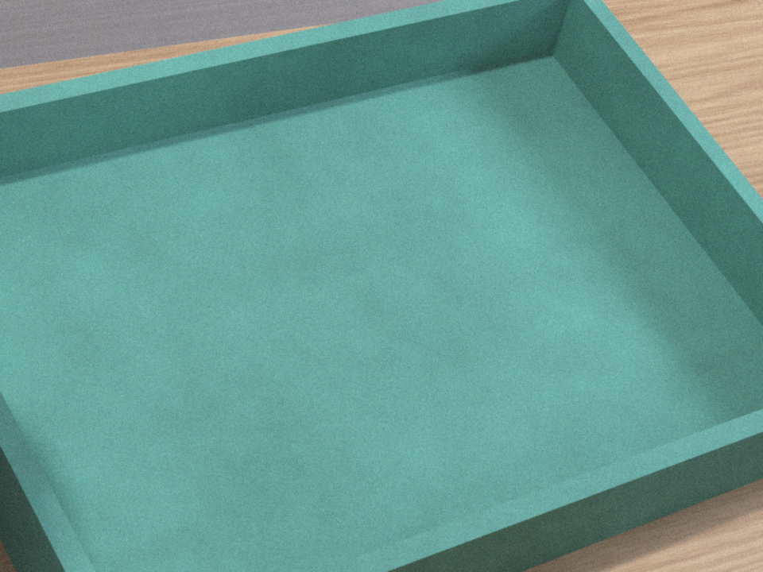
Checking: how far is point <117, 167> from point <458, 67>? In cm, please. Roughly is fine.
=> 13
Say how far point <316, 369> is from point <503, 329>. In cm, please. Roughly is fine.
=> 6
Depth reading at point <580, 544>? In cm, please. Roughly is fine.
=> 56
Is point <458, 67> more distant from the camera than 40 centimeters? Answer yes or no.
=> Yes.
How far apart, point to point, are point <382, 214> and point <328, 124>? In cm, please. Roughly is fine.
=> 4
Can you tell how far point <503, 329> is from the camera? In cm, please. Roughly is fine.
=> 61
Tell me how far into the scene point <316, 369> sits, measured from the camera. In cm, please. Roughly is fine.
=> 58
